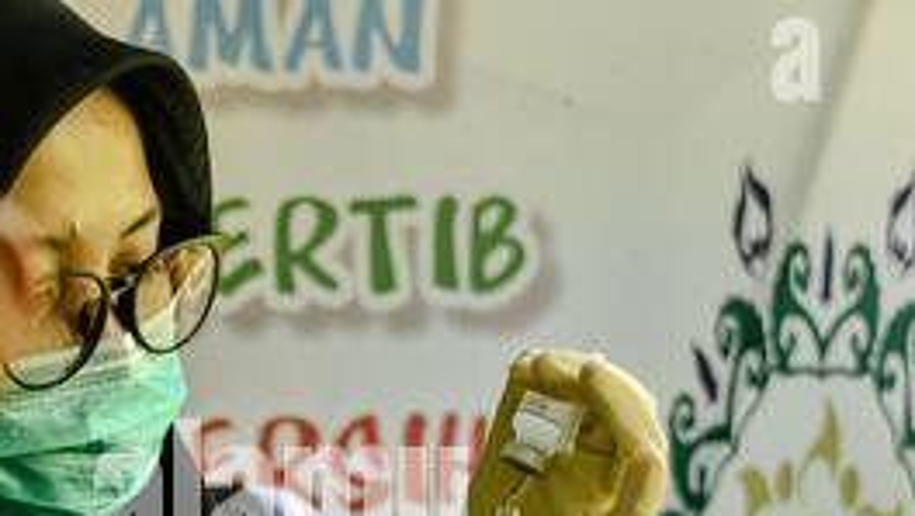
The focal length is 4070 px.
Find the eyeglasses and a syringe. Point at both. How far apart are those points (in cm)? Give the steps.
Eyeglasses: at (126, 299), depth ≈ 191.3 cm
Syringe: at (532, 462), depth ≈ 197.8 cm
Gap across the image ≈ 20.9 cm
Depth gap = 197.8 − 191.3 = 6.5 cm
Straight-line distance = √(gap across the image² + depth gap²) = √(20.9² + 6.5²) = 21.9 cm
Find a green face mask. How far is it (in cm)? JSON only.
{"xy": [74, 445], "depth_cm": 190.9}
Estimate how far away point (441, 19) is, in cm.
209.7
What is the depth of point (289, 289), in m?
2.067
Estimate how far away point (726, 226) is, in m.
2.222
